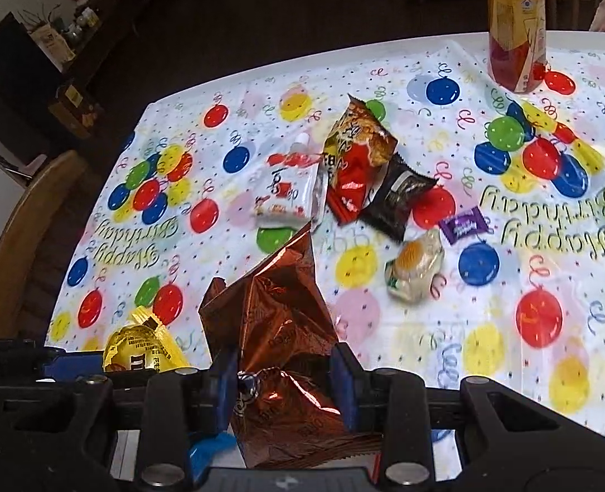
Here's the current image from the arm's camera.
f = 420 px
How far away does the creased copper-brown foil snack bag at [279, 327] sit from the point where this was shot?
=> 14.2 cm
Of point [552, 5] and point [356, 287], which is a longer way from the camera?
=> point [552, 5]
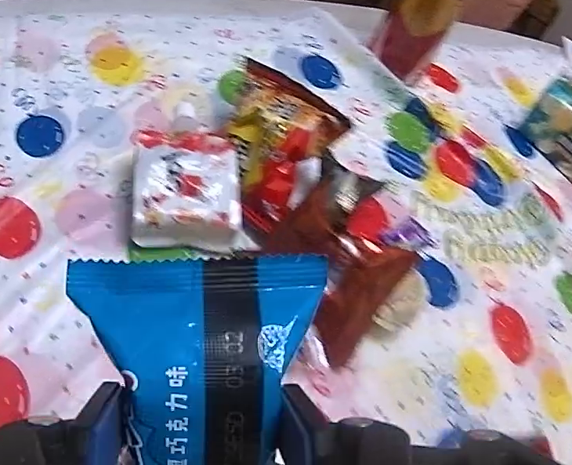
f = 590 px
How far away does the blue packet at [197, 346] sit from the point where this was shot?
=> 13.5 cm
Of point [187, 458] and point [295, 92], which is a longer way from the camera?
=> point [295, 92]
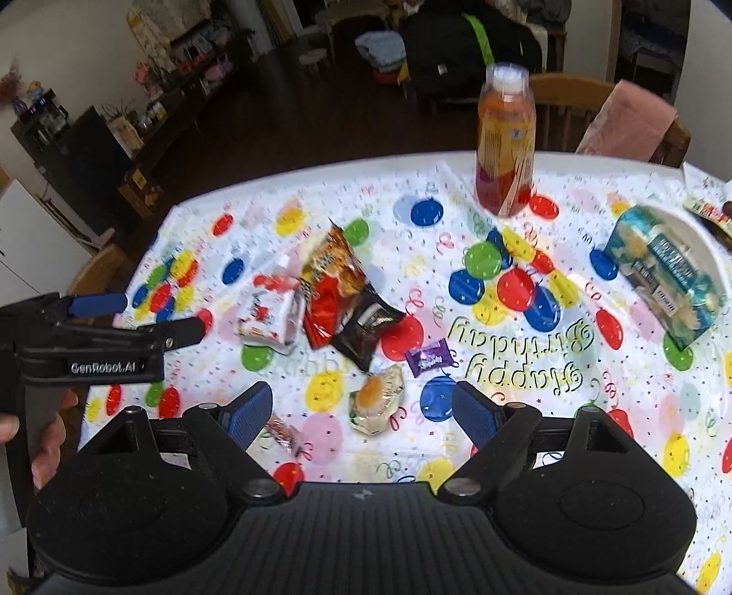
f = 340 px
How far away does the desk at [525, 228] sit from the point where this was shot?
=> 37.6 cm
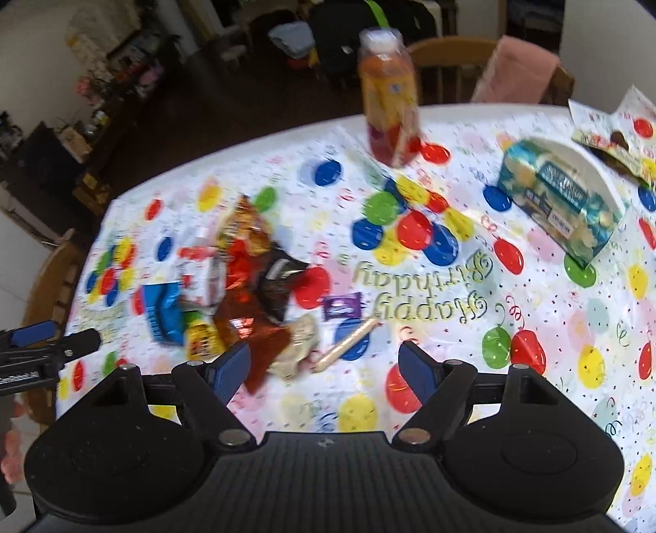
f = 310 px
How far away does the green-blue box at [562, 200] sit from the point where this was shot?
=> 24.5 cm
